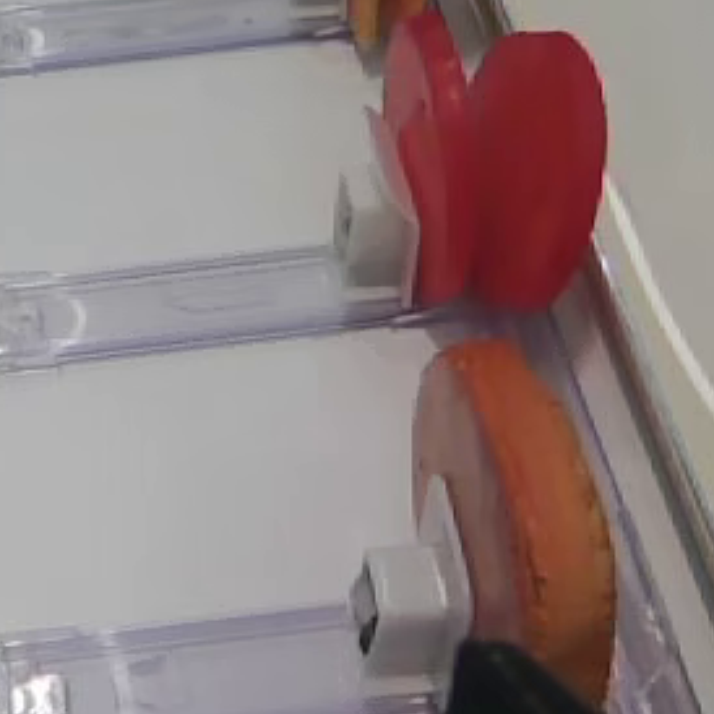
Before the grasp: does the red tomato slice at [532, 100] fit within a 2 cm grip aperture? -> no
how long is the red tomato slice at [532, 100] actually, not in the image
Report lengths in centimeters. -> 7.4 cm
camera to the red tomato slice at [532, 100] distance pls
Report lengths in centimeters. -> 34.2 cm
